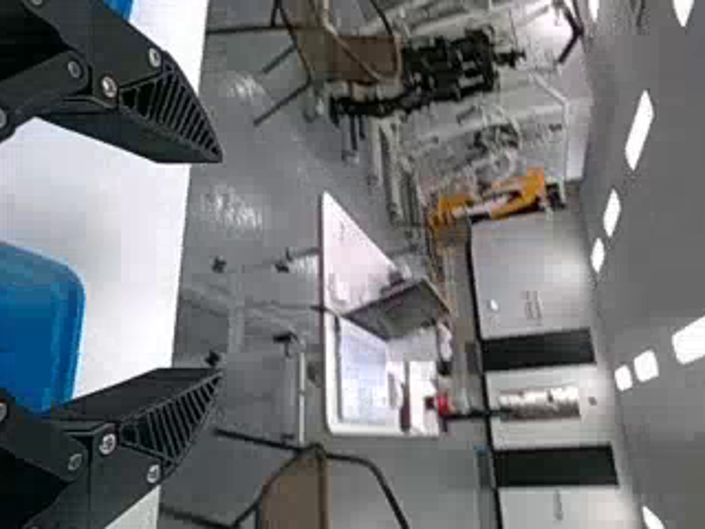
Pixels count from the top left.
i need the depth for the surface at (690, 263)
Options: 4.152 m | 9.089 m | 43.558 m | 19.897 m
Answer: 4.152 m
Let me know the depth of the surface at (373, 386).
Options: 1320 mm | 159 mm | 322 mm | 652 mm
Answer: 1320 mm
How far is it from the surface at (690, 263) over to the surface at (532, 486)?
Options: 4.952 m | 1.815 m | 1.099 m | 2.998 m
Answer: 4.952 m
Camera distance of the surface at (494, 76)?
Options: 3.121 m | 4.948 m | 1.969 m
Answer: 3.121 m
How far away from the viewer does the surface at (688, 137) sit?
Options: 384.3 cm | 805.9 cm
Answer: 384.3 cm
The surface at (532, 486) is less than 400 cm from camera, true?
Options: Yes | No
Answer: No
